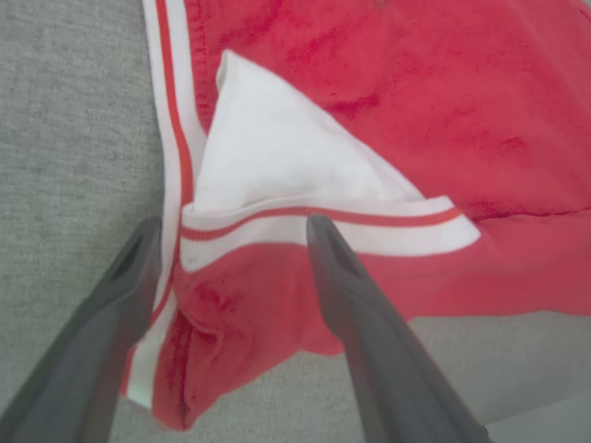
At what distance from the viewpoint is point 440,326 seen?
21.8cm

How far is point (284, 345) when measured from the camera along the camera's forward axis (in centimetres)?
15.0

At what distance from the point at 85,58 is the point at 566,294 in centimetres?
31.0

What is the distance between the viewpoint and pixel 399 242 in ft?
0.546

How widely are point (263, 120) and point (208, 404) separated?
11.0 cm

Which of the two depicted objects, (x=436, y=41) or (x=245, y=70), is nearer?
(x=245, y=70)

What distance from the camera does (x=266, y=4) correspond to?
146 mm

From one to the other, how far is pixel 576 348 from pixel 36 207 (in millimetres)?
352

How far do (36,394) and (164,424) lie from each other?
0.313ft

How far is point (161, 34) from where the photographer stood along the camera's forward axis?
0.408 feet

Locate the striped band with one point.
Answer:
(293, 229)

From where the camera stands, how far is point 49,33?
0.109 metres

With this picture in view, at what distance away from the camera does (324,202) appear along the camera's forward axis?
5.90 inches

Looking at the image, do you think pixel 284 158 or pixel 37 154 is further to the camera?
pixel 284 158

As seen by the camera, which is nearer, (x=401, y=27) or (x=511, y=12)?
(x=401, y=27)

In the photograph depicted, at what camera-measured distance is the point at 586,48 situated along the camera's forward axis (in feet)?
0.877

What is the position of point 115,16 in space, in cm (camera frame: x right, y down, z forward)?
(-6.3, -7.2, 11.8)

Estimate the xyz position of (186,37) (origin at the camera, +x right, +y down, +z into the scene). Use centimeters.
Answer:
(-4.0, -6.8, 12.9)
